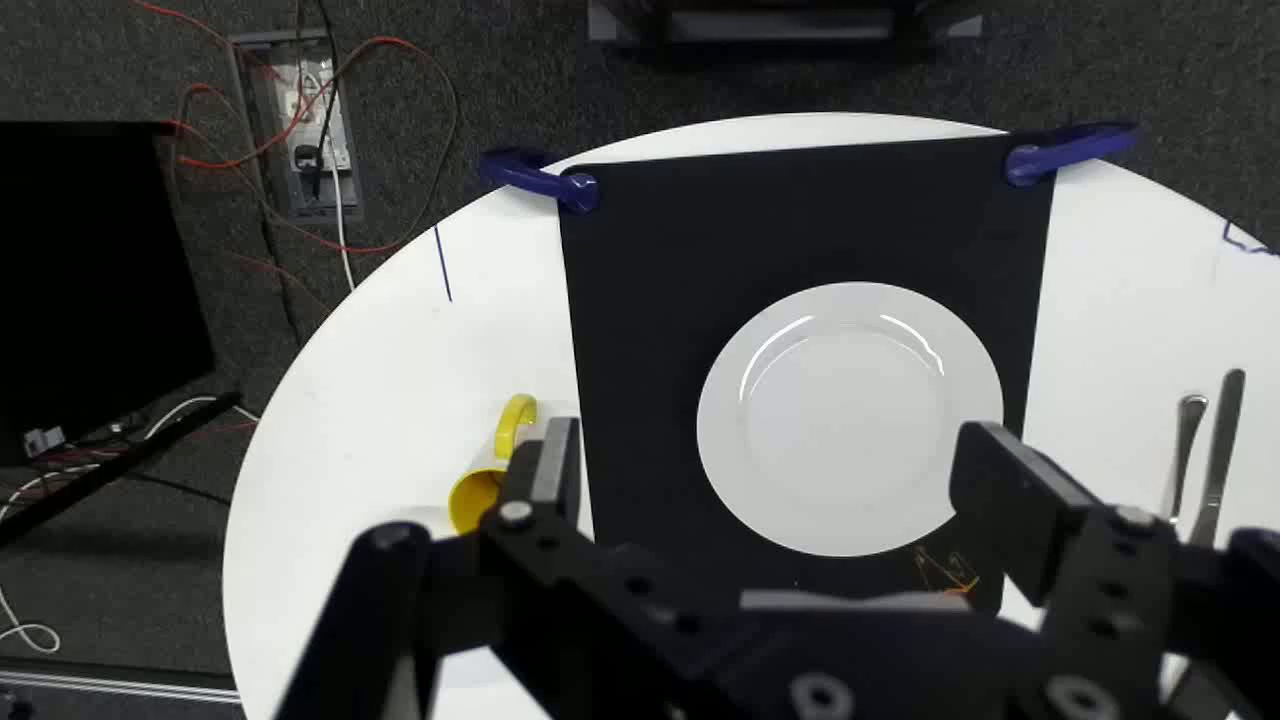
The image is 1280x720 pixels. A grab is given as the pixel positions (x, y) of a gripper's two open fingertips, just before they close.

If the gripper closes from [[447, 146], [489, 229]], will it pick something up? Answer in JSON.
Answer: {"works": false, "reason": "misses"}

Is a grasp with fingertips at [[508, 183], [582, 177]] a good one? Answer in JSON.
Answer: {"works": false, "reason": "too_narrow"}

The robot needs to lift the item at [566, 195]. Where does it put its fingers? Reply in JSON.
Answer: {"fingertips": [[532, 202], [540, 153]]}

